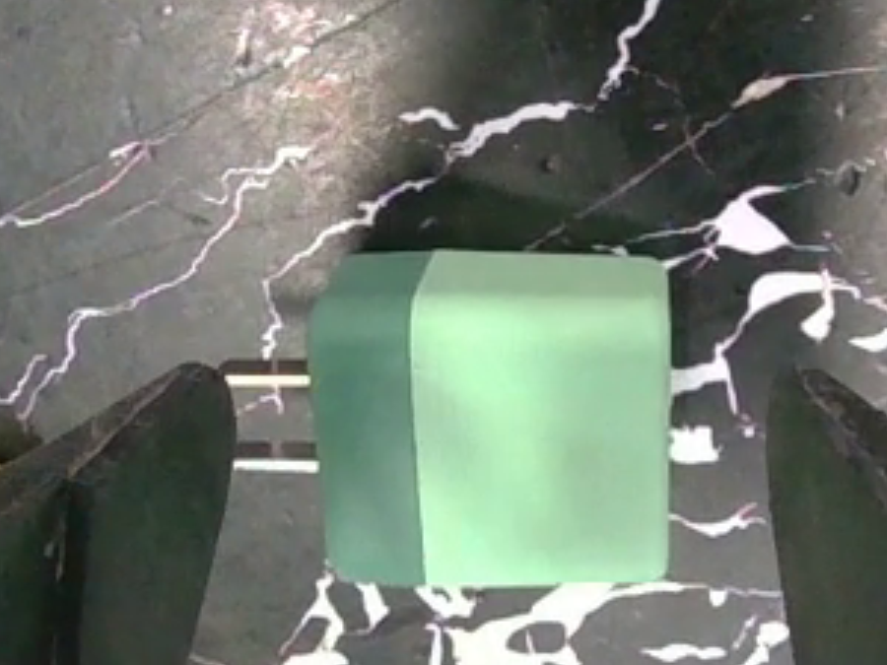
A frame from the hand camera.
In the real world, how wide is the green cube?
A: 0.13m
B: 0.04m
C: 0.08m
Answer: B
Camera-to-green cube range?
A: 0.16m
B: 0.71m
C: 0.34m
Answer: A
